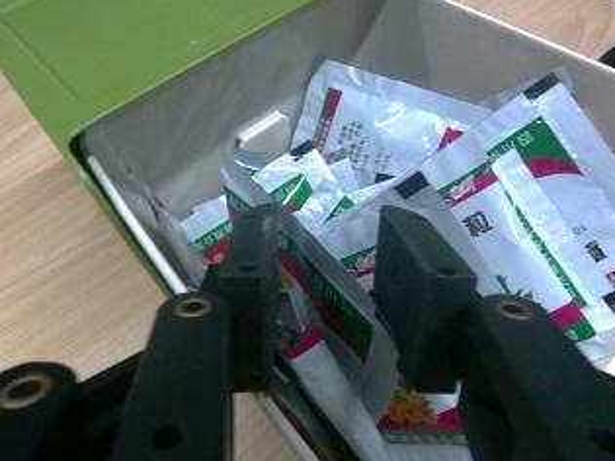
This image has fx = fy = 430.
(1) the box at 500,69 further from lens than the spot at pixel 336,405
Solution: yes
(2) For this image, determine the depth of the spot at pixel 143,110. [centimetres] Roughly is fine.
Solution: The spot at pixel 143,110 sits about 13 centimetres away.
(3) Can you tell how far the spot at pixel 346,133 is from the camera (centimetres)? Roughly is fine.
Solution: Around 17 centimetres.
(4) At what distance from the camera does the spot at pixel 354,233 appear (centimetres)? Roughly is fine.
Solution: 12 centimetres or so.
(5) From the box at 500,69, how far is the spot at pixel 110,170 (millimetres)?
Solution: They're about 134 millimetres apart.
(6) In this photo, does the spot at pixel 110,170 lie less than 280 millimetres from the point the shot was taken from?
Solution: yes
